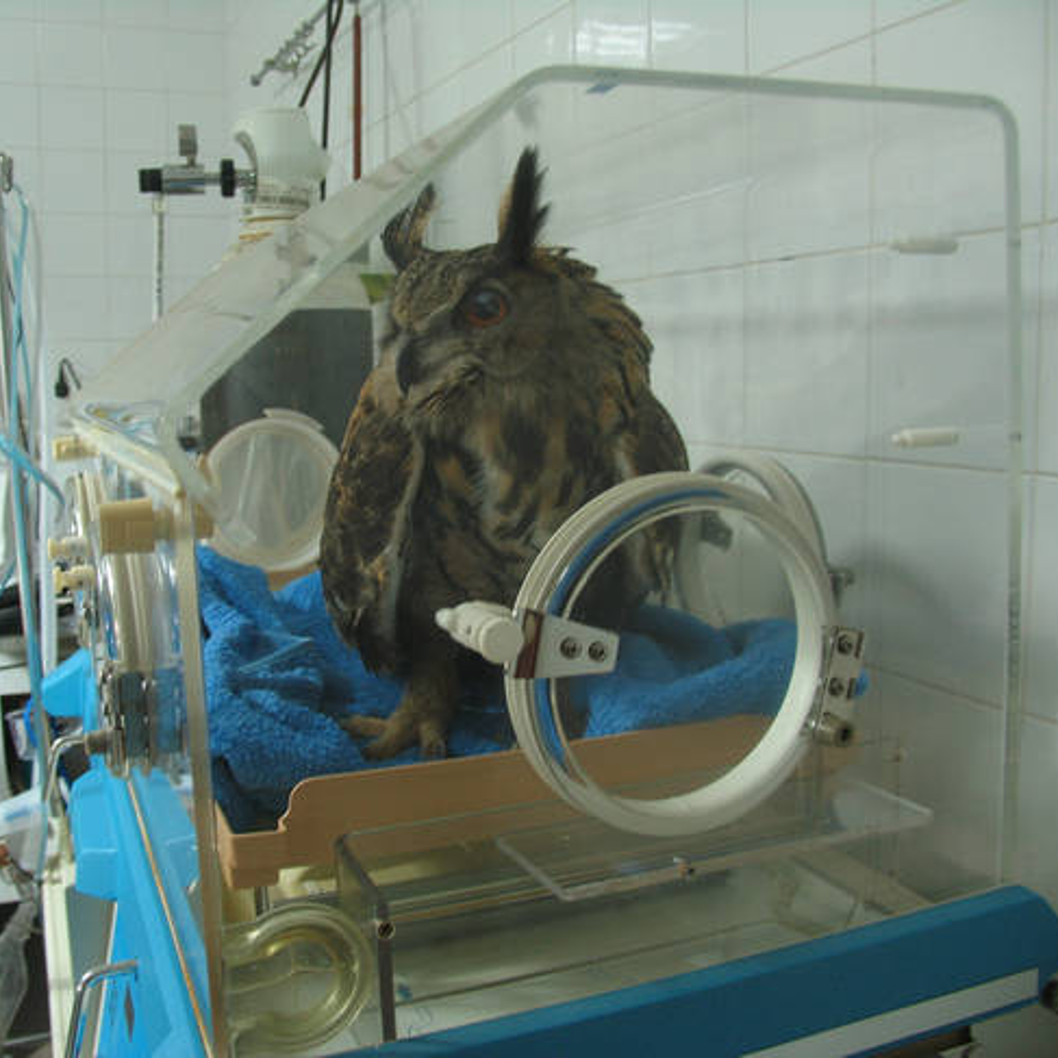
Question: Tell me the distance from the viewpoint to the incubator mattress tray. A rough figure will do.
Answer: 4 ft.

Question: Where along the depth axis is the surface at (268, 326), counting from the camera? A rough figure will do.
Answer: 4 ft.

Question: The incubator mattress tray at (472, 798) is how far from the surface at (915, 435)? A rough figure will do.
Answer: 2 ft.

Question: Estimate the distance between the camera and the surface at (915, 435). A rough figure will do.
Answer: 5 ft.

